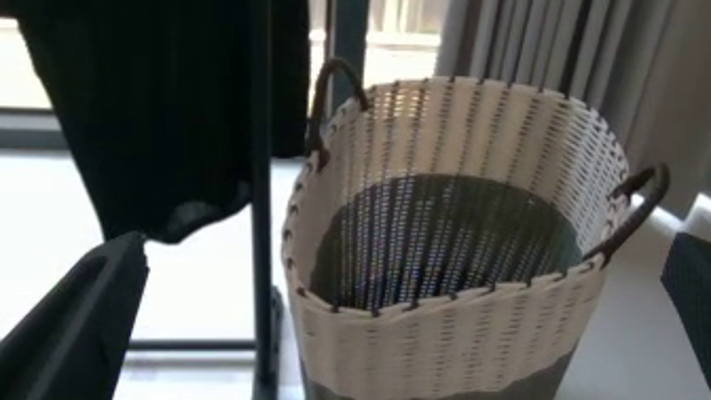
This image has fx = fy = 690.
**Question:** Which of the spot at [62, 246] and the spot at [365, 136] is at the front, depth-wise?
**Answer:** spot at [365, 136]

**Question:** How far into the scene is the spot at [585, 386], counting from the camera, in m? Just the number.
**Answer:** 1.27

**Question:** Range to the spot at [394, 255], in m? Just the number.
**Answer:** 1.27

**Question:** camera-to-spot at [456, 3] minus camera-to-spot at [646, 335], in m? Just the number.
**Answer:** 0.31

**Question:** What's the camera's distance to the spot at [500, 138], in m? Just the number.
**Answer:** 1.22

**Question:** Roughly how far is the spot at [456, 3] from the spot at [394, 255] in the actual scene, in m? Just the number.
**Answer:** 0.75

**Question:** Could you work out the distance between the spot at [500, 138] and the spot at [585, 386], in m? Just the number.
**Answer:** 0.50

